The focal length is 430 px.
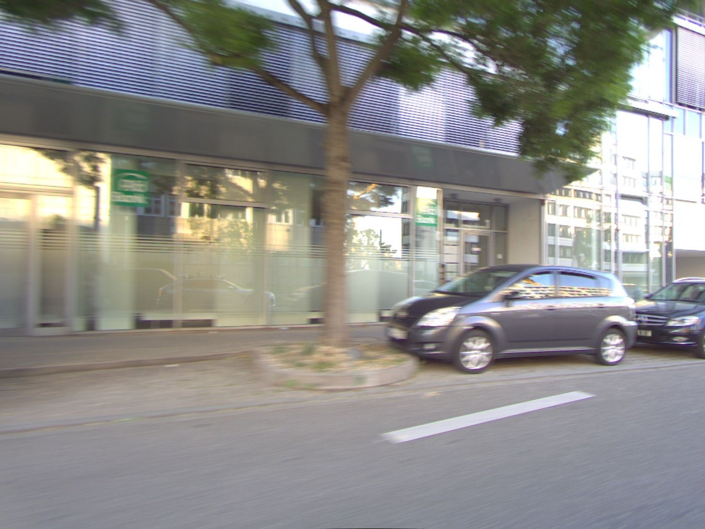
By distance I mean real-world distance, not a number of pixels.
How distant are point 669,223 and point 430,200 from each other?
967cm

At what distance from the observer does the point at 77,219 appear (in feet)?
29.4

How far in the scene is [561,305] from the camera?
6542mm

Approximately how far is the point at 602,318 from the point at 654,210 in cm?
1057

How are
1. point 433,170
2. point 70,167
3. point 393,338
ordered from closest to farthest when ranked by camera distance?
point 393,338
point 70,167
point 433,170

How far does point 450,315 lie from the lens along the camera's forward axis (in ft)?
19.8

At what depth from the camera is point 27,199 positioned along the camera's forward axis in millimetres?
8334

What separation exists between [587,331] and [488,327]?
2.04 meters

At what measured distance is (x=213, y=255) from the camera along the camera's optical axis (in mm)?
9561

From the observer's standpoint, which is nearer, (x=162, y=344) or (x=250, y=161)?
(x=162, y=344)

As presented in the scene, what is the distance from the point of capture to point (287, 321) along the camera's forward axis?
10309 mm

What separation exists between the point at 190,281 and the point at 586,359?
7.91m

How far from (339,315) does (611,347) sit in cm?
469

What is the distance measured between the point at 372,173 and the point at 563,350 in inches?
237

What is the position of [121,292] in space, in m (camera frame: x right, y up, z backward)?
(-4.62, -0.53, -8.97)

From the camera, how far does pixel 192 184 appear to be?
10909 mm

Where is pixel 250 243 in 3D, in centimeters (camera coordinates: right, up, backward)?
(-231, 46, -1005)

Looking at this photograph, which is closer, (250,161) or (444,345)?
(444,345)

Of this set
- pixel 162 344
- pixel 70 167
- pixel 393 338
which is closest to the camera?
pixel 393 338

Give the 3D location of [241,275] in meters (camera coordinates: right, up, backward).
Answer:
(-2.48, -0.24, -9.83)

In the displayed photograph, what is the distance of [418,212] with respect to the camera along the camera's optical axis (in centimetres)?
1124

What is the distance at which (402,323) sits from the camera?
659cm

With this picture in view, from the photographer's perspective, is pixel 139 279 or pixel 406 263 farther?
pixel 406 263
